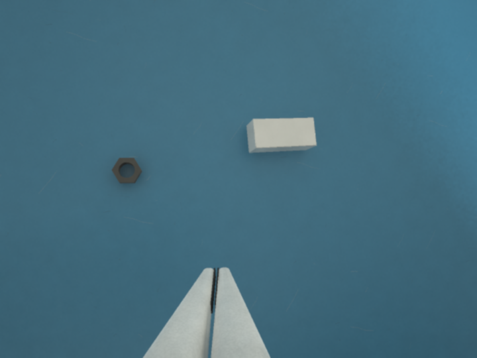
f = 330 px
The sideways correction needed to align the end effector with point 2,254 is 160 millimeters left.
The lateral offset of the nut from the gripper fingertips is 79 millimeters left.
The block is located 152 millimeters from the end effector's fingertips.
